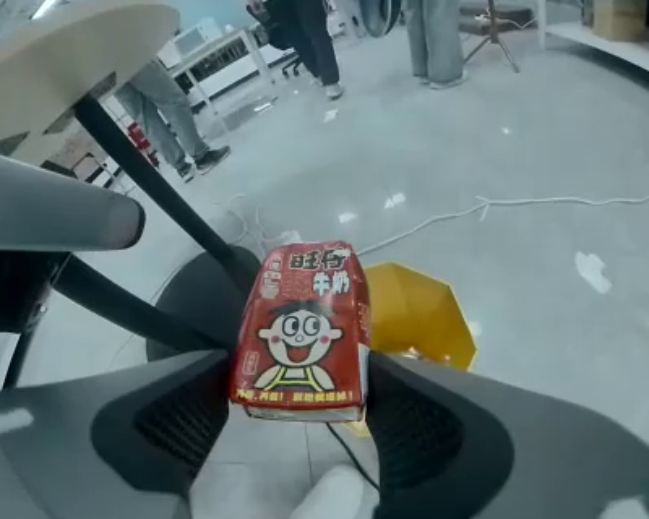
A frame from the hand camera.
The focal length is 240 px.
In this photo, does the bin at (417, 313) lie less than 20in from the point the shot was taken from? Yep
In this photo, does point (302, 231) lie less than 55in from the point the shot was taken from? Yep
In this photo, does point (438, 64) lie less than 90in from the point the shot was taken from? Yep
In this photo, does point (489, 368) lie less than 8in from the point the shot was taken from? Nope
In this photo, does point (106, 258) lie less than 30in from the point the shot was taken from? Nope
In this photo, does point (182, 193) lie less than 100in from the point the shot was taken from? Yep
